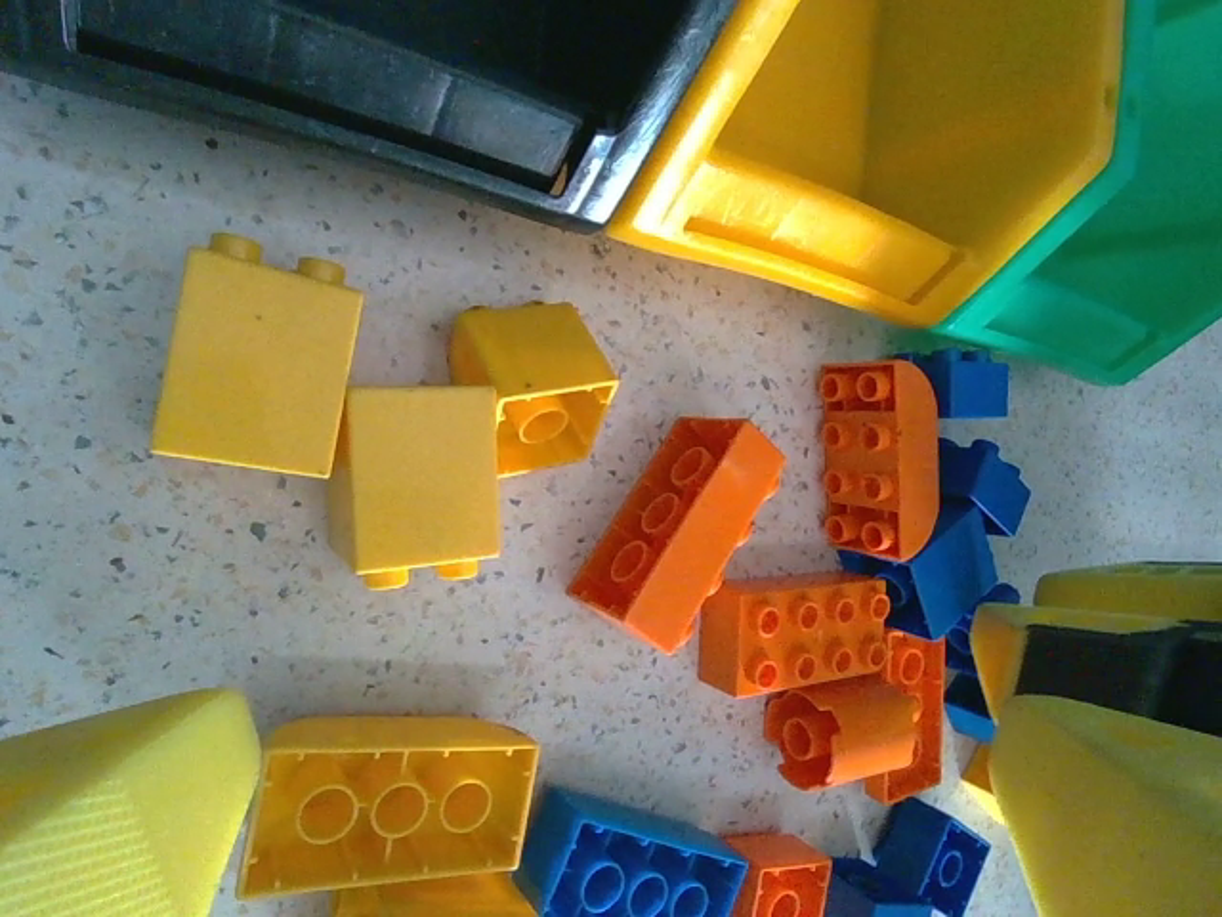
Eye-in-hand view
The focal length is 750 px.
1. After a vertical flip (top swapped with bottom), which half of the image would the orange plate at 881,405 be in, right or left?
right
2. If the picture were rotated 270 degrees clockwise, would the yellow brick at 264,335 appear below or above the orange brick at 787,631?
below
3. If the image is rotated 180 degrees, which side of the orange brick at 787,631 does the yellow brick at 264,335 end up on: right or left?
right
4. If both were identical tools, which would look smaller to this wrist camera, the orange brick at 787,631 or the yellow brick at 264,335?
the orange brick
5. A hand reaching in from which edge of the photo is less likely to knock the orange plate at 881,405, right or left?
left
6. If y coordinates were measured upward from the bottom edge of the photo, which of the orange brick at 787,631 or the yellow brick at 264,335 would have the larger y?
the yellow brick
